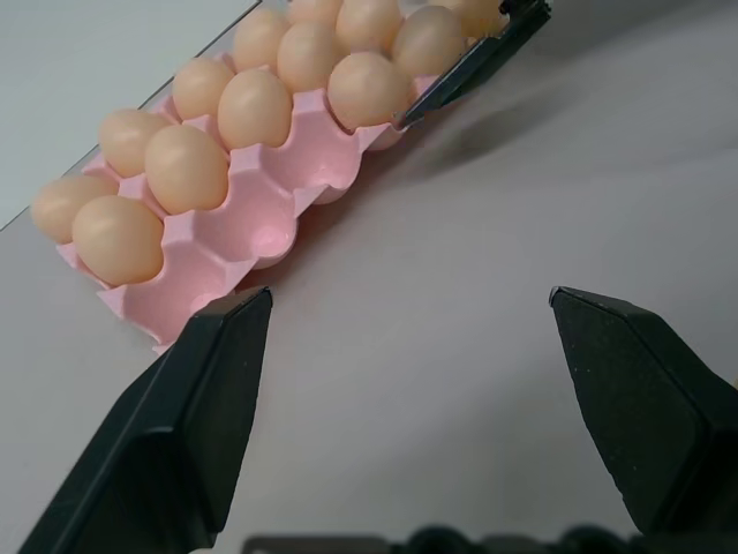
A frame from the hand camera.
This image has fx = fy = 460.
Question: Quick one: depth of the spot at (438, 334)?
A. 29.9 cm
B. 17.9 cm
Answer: B

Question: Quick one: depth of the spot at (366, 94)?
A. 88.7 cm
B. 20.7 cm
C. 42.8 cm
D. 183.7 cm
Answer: B

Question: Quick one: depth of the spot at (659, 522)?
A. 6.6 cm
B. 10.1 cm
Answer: A

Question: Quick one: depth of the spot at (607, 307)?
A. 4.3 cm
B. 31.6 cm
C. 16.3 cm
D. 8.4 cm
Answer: D

